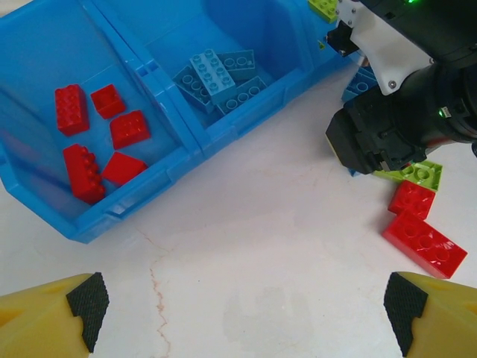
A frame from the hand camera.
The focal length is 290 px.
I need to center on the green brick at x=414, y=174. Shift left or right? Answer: Right
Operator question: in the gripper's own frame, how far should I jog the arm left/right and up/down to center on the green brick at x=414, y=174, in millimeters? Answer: 185 mm to the right / 59 mm down
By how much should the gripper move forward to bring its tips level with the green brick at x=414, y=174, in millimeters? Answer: 216 mm
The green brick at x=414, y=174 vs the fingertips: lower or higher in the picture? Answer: Higher
